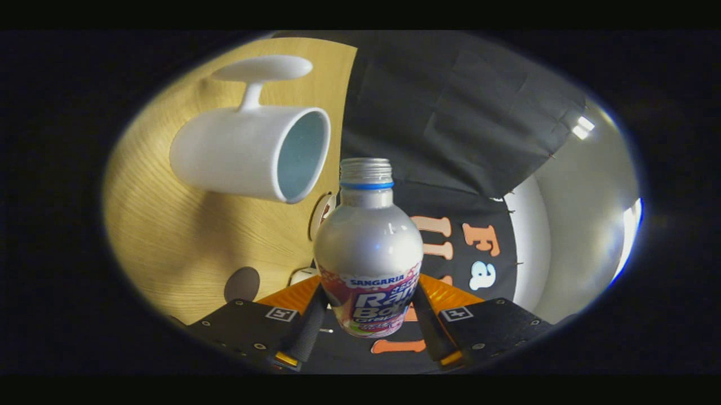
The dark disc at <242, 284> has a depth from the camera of 21.7 centimeters.
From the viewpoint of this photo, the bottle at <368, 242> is 8.5 centimeters away.
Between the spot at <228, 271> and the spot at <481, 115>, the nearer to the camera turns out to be the spot at <228, 271>.
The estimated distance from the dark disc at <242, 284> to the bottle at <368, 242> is 26.1 centimeters.
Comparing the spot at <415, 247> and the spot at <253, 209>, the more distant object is the spot at <253, 209>.
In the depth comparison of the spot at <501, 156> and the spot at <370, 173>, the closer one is the spot at <370, 173>.
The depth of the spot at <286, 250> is 38.1 centimeters.
